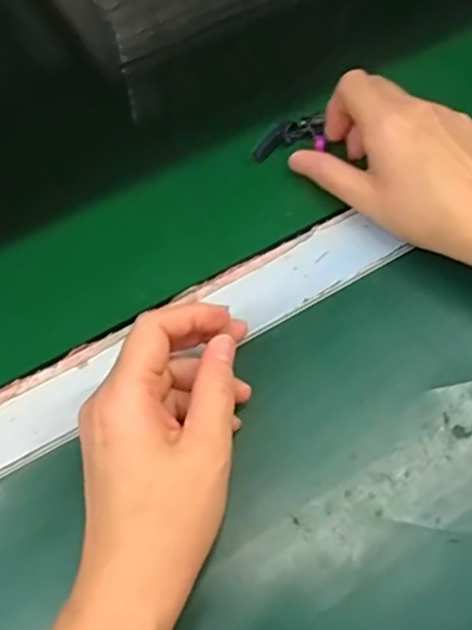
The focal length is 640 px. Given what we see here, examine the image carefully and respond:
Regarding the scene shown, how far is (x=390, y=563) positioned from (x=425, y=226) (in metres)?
0.17

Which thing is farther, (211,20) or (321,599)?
(211,20)

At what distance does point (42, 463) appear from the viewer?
1.057 ft

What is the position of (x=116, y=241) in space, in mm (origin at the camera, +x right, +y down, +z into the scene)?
(-97, -60, 520)

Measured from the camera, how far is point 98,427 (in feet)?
0.88

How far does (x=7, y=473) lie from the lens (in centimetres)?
32.1

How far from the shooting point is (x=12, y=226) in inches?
36.72

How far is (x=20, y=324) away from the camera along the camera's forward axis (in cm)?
49.3

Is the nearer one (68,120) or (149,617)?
(149,617)

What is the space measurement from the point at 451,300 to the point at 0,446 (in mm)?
248

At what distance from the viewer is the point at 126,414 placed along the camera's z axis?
26.7cm

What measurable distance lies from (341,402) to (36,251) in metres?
0.29

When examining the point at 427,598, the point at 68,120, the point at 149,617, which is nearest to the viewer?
the point at 149,617

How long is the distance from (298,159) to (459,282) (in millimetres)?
119

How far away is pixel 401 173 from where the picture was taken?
1.119 feet

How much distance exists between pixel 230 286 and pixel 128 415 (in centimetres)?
12.0

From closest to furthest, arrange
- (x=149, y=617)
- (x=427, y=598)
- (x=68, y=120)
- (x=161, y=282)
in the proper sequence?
(x=149, y=617) → (x=427, y=598) → (x=161, y=282) → (x=68, y=120)

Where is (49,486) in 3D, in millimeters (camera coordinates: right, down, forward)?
(-90, 82, 318)

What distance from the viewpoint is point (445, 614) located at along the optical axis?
297mm

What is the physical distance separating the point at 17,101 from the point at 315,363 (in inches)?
30.84

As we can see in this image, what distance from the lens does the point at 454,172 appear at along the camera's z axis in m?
0.34

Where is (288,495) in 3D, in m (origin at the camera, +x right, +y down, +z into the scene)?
(0.025, 0.086, 0.315)

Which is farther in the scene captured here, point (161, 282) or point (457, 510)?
point (161, 282)
